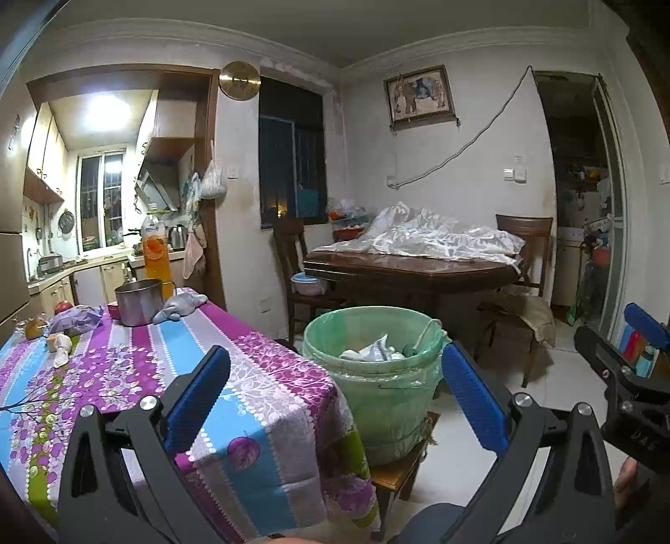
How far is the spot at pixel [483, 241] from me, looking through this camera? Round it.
4 ft

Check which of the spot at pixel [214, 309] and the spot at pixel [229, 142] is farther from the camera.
The spot at pixel [229, 142]

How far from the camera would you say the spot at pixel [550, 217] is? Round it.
4 ft

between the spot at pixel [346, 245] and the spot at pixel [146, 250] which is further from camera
The spot at pixel [346, 245]

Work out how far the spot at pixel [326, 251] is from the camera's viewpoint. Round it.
5 ft

